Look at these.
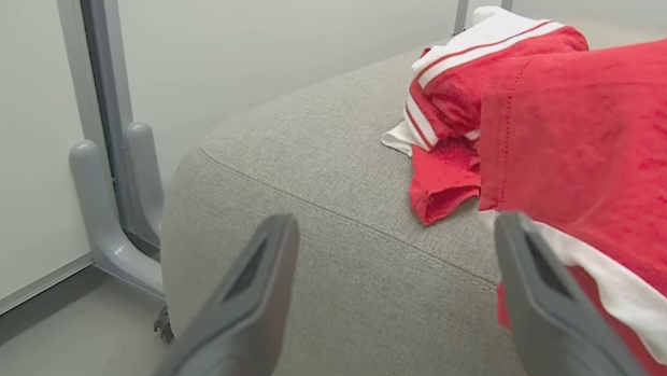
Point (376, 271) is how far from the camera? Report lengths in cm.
37.9 cm
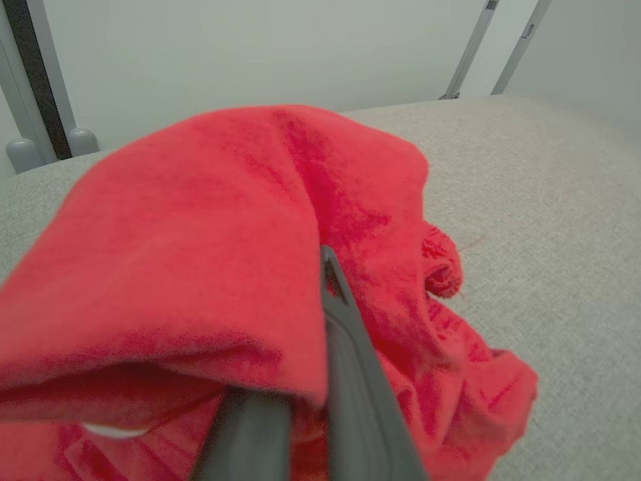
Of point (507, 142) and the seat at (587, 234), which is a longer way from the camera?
point (507, 142)
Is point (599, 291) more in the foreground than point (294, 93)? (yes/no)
yes
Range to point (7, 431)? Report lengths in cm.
11.7 cm
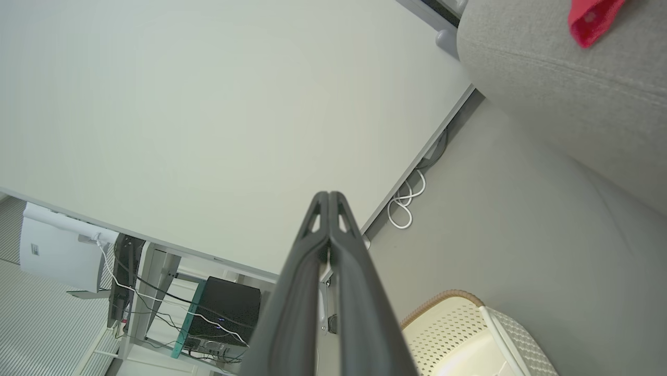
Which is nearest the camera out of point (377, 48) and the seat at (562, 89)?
the seat at (562, 89)
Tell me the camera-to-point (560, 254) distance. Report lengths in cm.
42.9 cm
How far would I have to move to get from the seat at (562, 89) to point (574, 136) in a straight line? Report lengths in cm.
5.7 cm
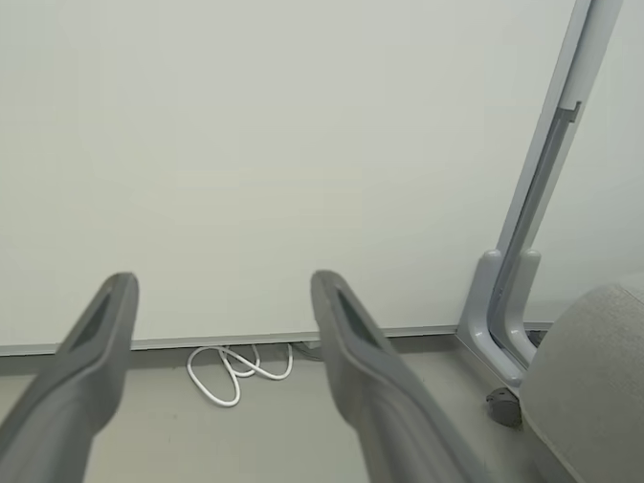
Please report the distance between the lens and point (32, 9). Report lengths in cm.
51.7 cm
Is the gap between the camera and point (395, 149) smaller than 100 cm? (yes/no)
yes
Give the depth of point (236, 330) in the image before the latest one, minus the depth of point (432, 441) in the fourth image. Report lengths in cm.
173.1 cm
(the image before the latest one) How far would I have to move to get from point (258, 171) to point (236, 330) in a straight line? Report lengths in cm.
155.2 cm
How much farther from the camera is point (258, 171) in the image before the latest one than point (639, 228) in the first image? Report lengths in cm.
60.8 cm
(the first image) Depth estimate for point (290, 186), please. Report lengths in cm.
44.1 cm
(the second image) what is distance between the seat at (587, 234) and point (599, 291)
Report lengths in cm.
7.4 cm
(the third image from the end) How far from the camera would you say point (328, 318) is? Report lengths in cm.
7.2 cm
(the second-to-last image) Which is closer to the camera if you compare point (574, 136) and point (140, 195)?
point (574, 136)
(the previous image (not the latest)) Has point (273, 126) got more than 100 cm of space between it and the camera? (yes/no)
no
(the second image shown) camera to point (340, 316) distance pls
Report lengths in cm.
7.3 cm
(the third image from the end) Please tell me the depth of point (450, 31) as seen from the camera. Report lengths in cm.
88.0 cm
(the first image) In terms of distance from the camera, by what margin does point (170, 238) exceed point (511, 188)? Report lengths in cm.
29.7 cm
